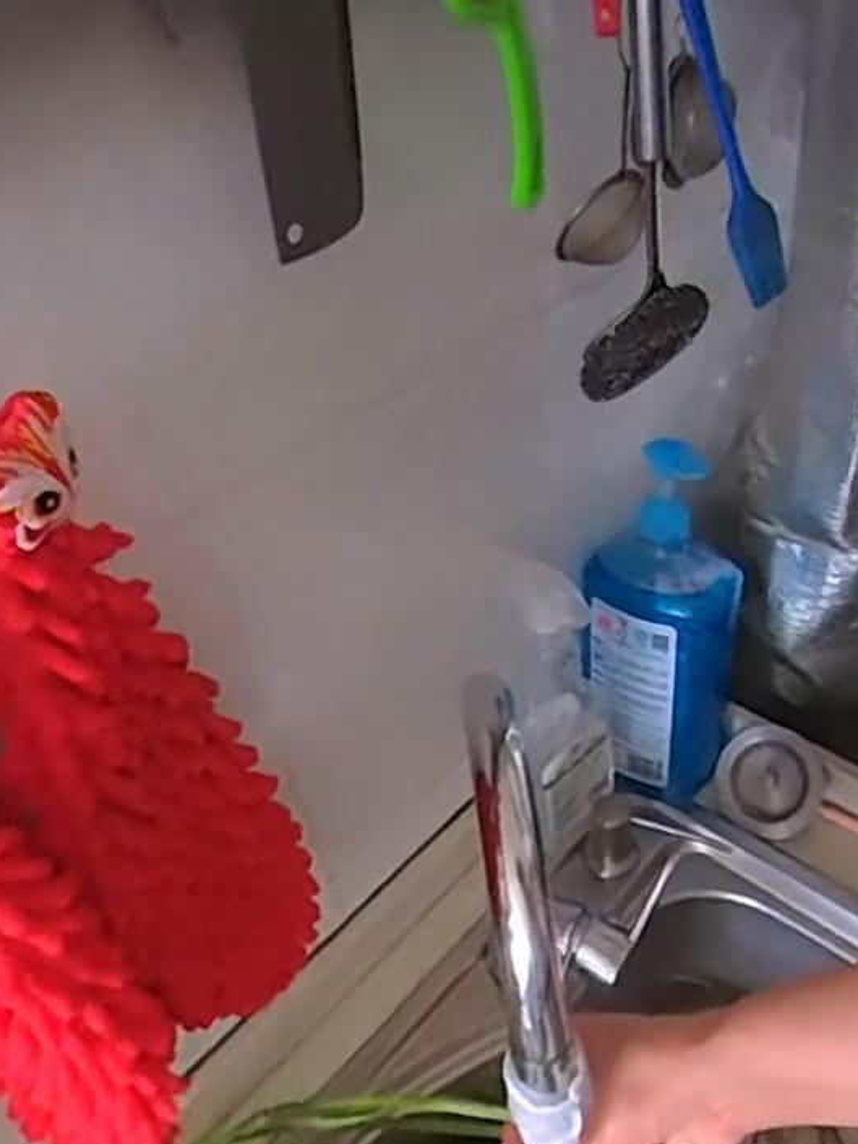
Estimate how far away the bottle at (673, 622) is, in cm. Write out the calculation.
Endpoints: (682, 440), (636, 791)
Real size ~ 25.9 cm
Size in the image = sqrt((682 - 636)**2 + (791 - 440)**2) = 354 px
Focal length ~ 970 px
Distance = focal length * real size / size in the image = 970 * 25.9 / 354 = 71.0 cm
